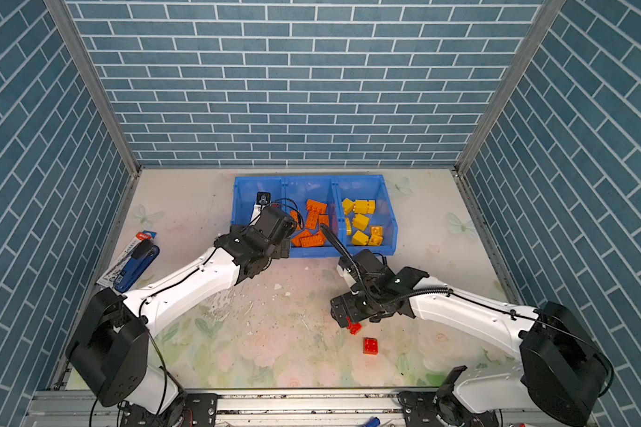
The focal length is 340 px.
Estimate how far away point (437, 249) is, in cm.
104.0
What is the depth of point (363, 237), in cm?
102.5
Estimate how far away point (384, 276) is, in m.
0.68
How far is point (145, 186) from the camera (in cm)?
118.8
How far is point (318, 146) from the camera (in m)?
1.21
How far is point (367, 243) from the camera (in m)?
1.01
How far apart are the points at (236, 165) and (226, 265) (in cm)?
76.8
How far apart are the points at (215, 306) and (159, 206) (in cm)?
40.7
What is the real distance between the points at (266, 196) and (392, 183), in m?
0.62
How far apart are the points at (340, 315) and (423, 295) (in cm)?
25.1
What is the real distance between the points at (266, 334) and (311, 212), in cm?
40.1
